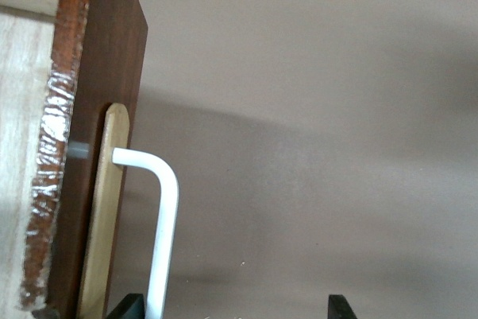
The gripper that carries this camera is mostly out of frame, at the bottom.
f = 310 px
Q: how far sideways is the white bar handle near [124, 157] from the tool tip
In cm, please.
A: left 5.1 centimeters
